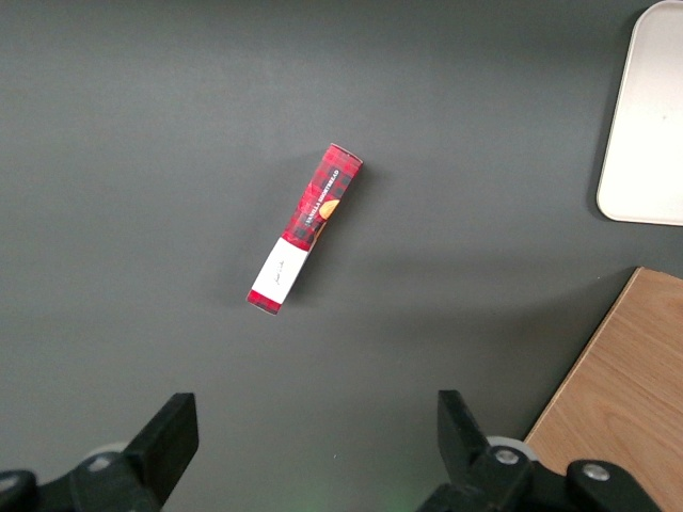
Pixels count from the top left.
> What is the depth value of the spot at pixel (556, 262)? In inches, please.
Roughly 22.2 inches
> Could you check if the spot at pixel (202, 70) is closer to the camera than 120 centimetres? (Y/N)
Y
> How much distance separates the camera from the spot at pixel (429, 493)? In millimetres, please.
Roughly 698 millimetres
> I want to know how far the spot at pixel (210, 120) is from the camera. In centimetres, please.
Roughly 51.3 centimetres
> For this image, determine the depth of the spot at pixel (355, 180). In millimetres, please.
Roughly 535 millimetres
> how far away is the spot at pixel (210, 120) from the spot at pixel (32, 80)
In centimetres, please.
Roughly 21.7 centimetres
